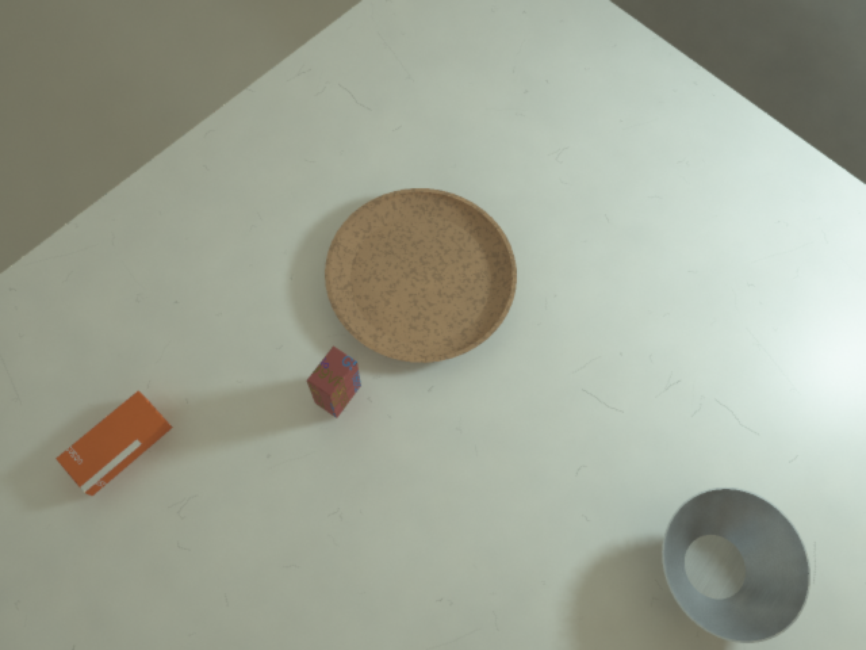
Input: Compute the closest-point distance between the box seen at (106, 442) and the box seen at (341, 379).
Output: 94 mm
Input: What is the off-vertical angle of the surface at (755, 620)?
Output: 36 degrees
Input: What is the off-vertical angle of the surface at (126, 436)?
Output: 90 degrees
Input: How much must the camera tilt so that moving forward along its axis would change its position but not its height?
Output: 68 degrees
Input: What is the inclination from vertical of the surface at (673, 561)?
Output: 37 degrees
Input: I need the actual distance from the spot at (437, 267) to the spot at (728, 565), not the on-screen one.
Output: 275 mm
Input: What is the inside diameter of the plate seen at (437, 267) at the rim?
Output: 129 mm
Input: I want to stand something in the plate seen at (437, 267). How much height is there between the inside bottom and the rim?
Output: 10 mm
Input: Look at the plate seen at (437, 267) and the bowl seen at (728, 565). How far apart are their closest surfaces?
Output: 162 mm
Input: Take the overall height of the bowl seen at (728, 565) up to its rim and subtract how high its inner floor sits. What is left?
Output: 33 mm
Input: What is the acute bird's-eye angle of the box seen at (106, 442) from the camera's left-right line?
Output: 45 degrees
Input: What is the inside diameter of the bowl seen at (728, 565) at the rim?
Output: 86 mm
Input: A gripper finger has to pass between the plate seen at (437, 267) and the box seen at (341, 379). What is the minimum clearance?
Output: 22 mm
